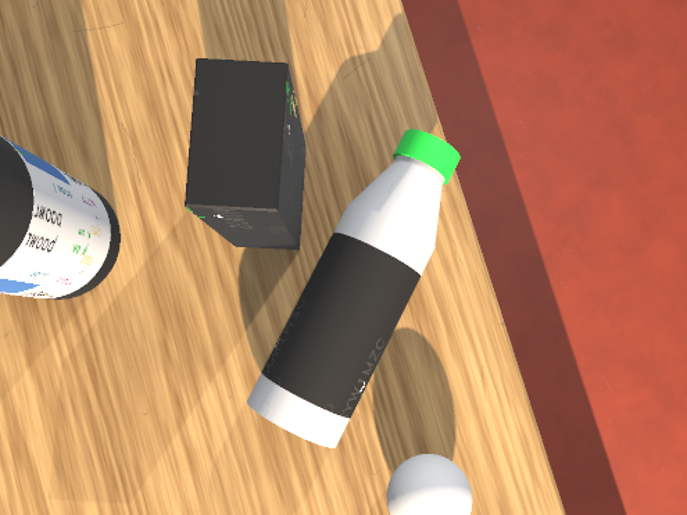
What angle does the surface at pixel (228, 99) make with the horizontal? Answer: 0 degrees
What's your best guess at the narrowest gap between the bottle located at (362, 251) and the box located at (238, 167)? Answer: 0.013 metres
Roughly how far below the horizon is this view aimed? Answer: 83 degrees
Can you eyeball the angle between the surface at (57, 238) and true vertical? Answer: 0 degrees
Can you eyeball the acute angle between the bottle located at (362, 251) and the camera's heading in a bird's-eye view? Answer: 30 degrees
